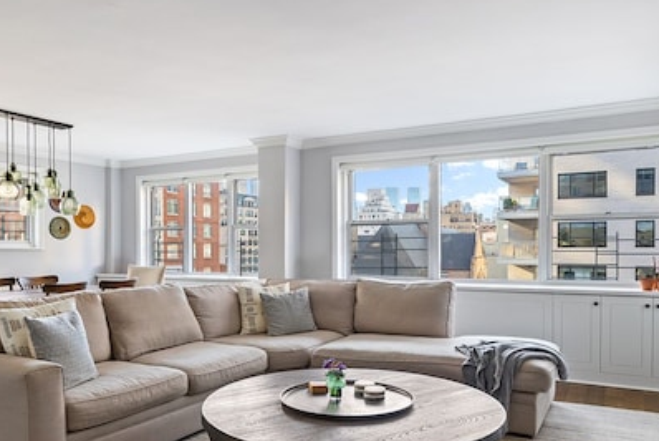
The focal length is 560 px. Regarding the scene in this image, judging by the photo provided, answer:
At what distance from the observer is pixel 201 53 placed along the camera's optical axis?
11.7 feet

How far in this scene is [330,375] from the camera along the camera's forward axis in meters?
2.69

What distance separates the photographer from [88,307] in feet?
11.5

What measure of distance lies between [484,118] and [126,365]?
13.0 ft

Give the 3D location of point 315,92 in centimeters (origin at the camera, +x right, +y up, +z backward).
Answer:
(-12, 102, -450)

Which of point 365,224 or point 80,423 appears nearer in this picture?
point 80,423

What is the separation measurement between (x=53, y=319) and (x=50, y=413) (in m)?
0.60

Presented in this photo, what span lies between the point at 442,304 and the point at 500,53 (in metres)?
1.93

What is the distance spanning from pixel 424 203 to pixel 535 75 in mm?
2164

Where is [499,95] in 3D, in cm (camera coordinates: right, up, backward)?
(137, 101, -467)

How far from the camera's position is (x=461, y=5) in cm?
293

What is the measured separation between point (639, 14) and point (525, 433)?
2.45 m

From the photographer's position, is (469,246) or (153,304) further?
(469,246)

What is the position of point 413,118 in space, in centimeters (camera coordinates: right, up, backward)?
(80, 97, -549)

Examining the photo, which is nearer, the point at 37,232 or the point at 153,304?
the point at 153,304

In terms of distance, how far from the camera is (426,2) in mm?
2887

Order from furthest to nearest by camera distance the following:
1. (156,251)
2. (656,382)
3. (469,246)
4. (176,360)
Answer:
(156,251) > (469,246) > (656,382) > (176,360)

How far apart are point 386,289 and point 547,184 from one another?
1940 millimetres

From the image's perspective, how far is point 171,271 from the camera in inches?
301

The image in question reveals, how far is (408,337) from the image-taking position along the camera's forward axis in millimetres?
4397

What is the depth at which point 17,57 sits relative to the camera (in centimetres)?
352

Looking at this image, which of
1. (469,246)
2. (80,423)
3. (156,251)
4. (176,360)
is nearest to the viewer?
(80,423)

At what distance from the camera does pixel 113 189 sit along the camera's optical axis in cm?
787
